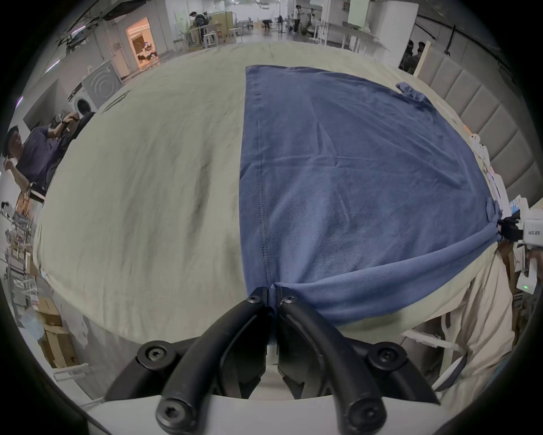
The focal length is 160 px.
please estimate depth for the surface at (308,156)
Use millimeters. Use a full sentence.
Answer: From the viewpoint of this photo, the surface at (308,156) is 150 mm away.
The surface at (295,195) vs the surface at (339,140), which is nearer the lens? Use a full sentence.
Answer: In this photo, of the surface at (295,195) and the surface at (339,140), the one closer to the camera is the surface at (295,195).
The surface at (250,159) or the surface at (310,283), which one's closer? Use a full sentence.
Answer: Of the two, the surface at (310,283) and the surface at (250,159), the one nearest the camera is the surface at (310,283).
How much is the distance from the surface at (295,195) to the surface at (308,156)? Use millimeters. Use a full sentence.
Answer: The vector from the surface at (295,195) to the surface at (308,156) has a length of 48 mm.
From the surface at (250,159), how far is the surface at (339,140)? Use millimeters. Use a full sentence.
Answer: The distance from the surface at (250,159) to the surface at (339,140) is 104 mm.
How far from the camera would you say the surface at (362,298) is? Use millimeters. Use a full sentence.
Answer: The distance from the camera to the surface at (362,298) is 104 mm.
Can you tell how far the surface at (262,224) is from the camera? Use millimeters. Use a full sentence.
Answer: In this image, the depth of the surface at (262,224) is roughly 123 mm.
